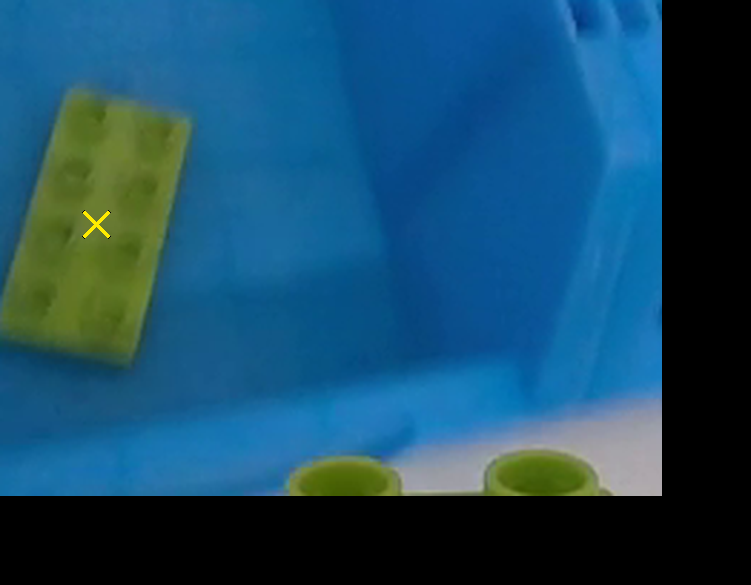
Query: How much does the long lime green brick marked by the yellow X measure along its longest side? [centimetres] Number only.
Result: 6.4
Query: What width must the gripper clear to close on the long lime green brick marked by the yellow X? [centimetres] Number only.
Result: 3.3
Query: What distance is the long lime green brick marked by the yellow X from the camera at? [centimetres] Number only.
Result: 26.5
